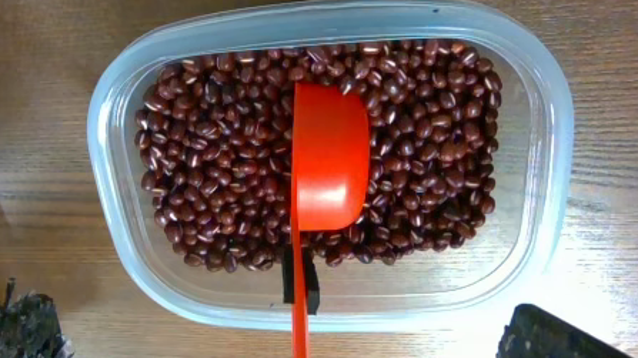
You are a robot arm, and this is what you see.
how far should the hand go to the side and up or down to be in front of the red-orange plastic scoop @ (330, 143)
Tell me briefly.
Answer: Approximately 0.015 m right and 0.006 m up.
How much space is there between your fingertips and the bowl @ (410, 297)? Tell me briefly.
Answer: About 0.099 m from the bowl @ (410, 297).
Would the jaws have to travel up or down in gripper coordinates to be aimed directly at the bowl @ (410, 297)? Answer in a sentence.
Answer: You'd move down.
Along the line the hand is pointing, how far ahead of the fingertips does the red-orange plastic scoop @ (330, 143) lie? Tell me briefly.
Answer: Approximately 0.080 m.
